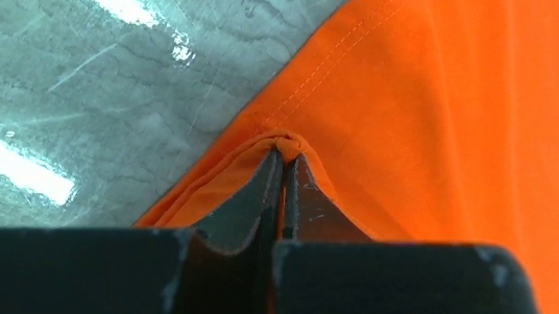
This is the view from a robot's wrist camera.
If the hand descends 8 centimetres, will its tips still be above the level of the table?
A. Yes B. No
B. No

